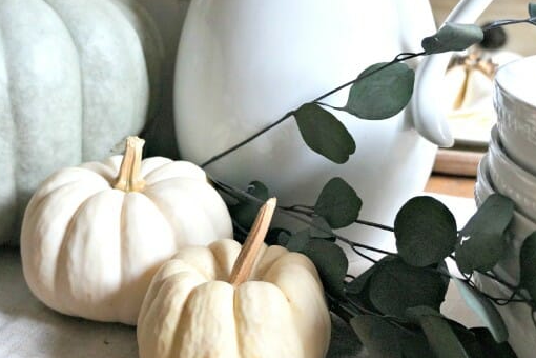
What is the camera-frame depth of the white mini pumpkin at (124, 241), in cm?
51.5
